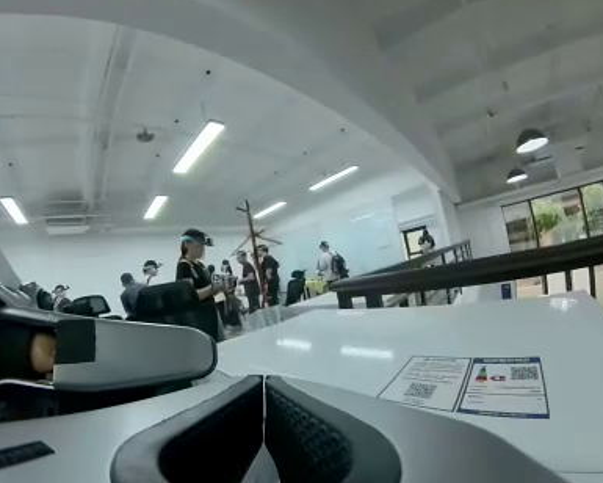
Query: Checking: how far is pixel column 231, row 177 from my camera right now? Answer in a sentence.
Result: The z-distance from the camera to pixel column 231, row 177 is 500 cm.
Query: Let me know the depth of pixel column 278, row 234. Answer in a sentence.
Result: Along the camera's viewing axis, pixel column 278, row 234 is 541 cm out.
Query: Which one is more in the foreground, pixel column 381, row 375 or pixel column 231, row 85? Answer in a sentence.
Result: Between pixel column 381, row 375 and pixel column 231, row 85, the lens is nearest to pixel column 381, row 375.
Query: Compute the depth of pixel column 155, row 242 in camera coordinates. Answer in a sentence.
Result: From the viewpoint of this photo, pixel column 155, row 242 is 460 cm away.
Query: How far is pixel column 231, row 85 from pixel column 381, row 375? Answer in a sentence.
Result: Between pixel column 231, row 85 and pixel column 381, row 375, the distance is 341 cm.
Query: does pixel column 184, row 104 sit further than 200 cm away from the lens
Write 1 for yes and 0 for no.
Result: 1
